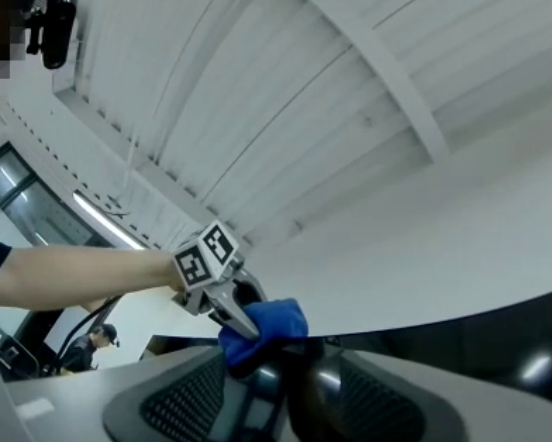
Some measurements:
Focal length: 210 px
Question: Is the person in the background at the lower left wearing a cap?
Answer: Yes, a dark cap

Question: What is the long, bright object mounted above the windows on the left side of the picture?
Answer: A tube light

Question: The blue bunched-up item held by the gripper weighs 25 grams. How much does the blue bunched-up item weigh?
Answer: 25 grams

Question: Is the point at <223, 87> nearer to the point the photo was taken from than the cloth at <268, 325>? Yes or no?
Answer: no

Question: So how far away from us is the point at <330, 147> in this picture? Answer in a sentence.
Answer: The point at <330, 147> lies at roughly 1.29 meters from the camera.

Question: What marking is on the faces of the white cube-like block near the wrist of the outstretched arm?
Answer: Each visible face has a black-and-white square marker pattern.

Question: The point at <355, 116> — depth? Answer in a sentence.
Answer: The point at <355, 116> appears at a camera distance of 1.12 meters.

